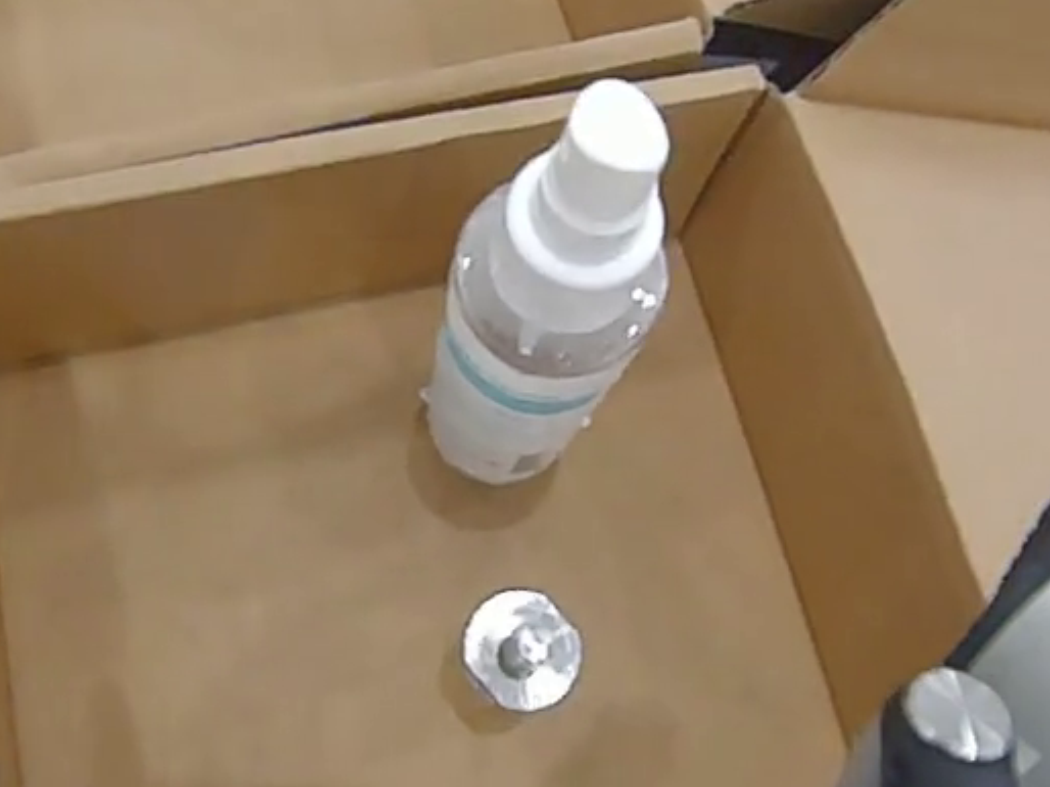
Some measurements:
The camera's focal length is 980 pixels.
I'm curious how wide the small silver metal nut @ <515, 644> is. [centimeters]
3.1 cm.
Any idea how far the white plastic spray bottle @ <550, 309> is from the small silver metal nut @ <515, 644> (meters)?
0.112 m.
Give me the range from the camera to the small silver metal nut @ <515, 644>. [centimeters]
24.9 cm.
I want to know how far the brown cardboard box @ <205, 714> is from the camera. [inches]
9.6 in.
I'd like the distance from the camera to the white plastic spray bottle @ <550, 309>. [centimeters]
16.6 cm.
